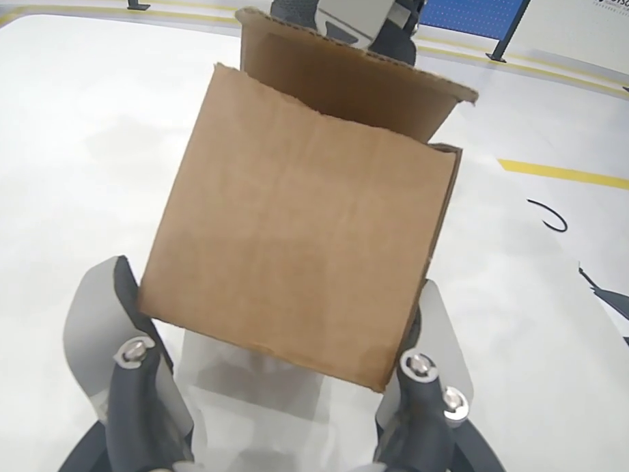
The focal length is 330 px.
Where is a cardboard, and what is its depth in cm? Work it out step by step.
Position in the image: (295, 238)
Edge pixels: (258, 350), (361, 52)
Size in pixels = √((361 - 258)² + (350 - 52)²) = 315 px
Real size ≈ 8.9 cm
Depth = focal length × real size / size in pixels = 330 × 8.9 / 315 = 9.3 cm
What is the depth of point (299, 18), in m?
0.122
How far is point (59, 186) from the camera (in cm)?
22.2
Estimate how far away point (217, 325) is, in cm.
9.9
